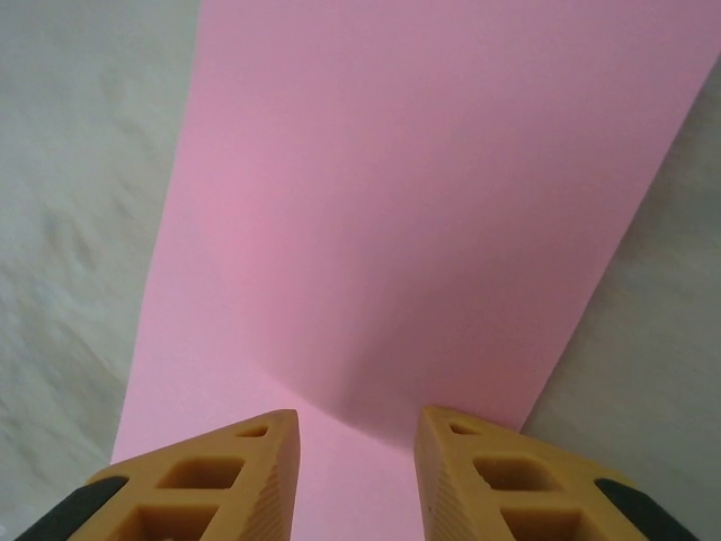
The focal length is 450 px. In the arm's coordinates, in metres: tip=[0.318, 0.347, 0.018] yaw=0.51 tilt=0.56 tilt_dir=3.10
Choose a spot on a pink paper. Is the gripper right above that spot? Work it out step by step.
Pink paper: at (411, 180)
Where the gripper would land: (374, 414)
Gap right in the picture: about 0.008 m
Gap up in the picture: about 0.052 m
Picture right, in the arm's axes = (cos(yaw), sin(yaw)) = (cos(0.51), sin(0.51)) = (0.873, 0.488)
Picture up, in the arm's axes = (-sin(yaw), cos(yaw)) = (-0.488, 0.873)
Move = gap right * picture right + gap up * picture up = 0.008 * (0.873, 0.488) + 0.052 * (-0.488, 0.873) = (-0.018, 0.049) m
Target = tip + move = (0.318, 0.347) + (-0.018, 0.049) = (0.300, 0.396) m
Length of the move = sqrt((-0.018)^2 + 0.049^2) = 0.052 m
Lined up (within 0.02 m)? 0.052 >= 0.02, so no
